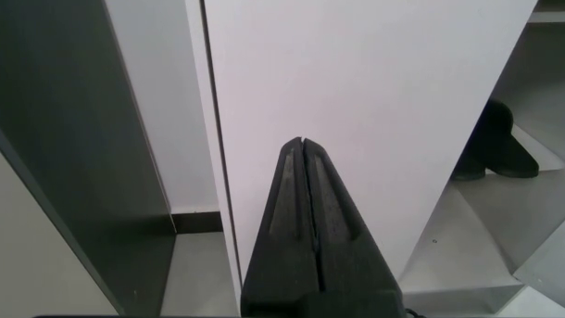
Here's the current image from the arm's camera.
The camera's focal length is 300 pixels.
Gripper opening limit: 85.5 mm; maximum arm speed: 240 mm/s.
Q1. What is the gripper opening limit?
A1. The gripper opening limit is 85.5 mm.

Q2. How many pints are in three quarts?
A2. Six pints

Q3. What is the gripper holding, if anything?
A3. Nothing that can be seen

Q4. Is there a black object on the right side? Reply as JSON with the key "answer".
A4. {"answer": "yes"}

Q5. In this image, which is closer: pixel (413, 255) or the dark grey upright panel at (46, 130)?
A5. Should be the dark grey upright panel at (46, 130).

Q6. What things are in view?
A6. White panels, a dark grey panel, shelves, a black object, black gripper fingers

